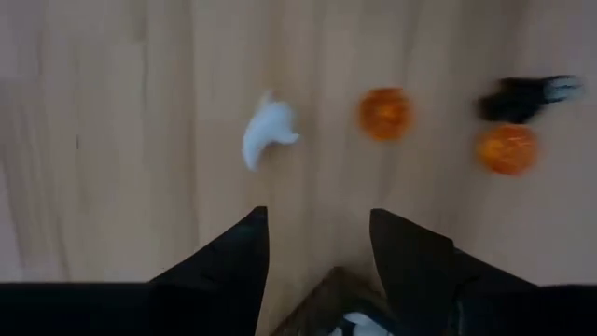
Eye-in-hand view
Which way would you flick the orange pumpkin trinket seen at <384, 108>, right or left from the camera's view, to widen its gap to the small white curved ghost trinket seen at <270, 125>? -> right
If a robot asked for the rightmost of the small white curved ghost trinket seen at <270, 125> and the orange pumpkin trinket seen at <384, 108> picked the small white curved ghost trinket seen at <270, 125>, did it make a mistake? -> yes
